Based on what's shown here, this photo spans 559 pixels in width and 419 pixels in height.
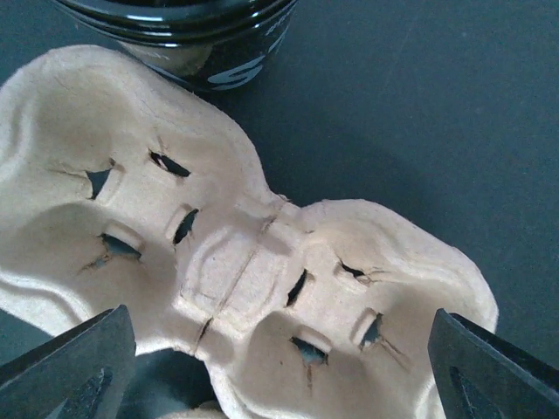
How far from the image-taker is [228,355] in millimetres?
137

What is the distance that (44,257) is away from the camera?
13.9 centimetres

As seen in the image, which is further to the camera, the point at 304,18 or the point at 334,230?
the point at 304,18

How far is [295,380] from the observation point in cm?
15.4

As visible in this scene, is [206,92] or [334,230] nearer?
[334,230]

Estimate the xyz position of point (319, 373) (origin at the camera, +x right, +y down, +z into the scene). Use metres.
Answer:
(0.019, 0.080, 0.169)

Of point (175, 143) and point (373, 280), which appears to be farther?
point (373, 280)

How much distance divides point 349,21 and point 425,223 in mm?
115

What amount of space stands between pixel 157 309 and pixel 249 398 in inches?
2.04

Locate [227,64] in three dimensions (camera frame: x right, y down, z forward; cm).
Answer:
(-1.8, -4.9, 11.4)

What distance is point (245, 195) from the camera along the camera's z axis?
0.441ft

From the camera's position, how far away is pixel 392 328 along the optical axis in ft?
0.56

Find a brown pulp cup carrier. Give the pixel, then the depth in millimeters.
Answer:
(236, 262), 131 millimeters

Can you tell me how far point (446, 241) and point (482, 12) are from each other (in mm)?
126

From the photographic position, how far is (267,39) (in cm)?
11.2

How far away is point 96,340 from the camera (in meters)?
0.08

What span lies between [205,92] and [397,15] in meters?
0.11

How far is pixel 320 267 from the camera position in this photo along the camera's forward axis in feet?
0.57

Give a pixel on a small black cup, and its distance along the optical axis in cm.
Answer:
(188, 35), 8.4 cm
